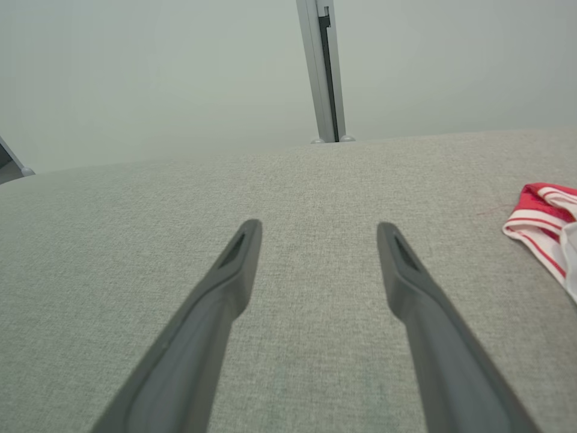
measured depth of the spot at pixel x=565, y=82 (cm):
50.4
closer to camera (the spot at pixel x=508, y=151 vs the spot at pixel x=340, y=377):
spot at pixel x=340, y=377
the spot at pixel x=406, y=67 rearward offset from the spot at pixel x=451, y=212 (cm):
34.2
